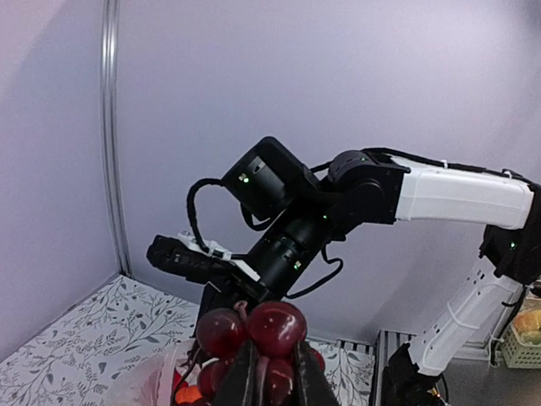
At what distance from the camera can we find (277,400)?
0.06m

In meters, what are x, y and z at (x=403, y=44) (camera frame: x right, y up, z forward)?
(0.238, 0.283, 0.462)

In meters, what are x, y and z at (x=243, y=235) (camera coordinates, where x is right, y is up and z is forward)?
(-0.062, -0.074, 0.686)

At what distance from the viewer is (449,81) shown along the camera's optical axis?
1.496ft

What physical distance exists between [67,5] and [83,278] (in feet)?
2.19

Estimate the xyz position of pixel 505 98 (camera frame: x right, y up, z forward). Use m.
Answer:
(0.433, 0.192, 0.427)

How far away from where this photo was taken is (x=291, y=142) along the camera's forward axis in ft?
1.92

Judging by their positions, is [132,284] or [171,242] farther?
[132,284]

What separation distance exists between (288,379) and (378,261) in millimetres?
585

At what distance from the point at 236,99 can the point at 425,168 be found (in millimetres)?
428

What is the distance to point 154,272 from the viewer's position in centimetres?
81.6

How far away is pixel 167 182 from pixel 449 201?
0.61 m

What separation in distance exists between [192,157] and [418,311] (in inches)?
24.33

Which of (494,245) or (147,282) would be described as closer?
(494,245)

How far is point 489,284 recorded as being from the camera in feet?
1.03

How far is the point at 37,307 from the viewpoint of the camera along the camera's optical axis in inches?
21.41

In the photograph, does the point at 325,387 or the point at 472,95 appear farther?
the point at 472,95

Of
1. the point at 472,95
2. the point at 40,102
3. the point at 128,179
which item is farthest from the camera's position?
the point at 128,179

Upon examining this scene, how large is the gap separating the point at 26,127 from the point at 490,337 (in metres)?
1.13

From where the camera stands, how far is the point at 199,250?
24.0cm

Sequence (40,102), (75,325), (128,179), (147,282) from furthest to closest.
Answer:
(147,282) → (128,179) → (75,325) → (40,102)

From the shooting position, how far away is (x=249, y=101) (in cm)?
58.4

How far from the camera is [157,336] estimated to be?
23.63 inches
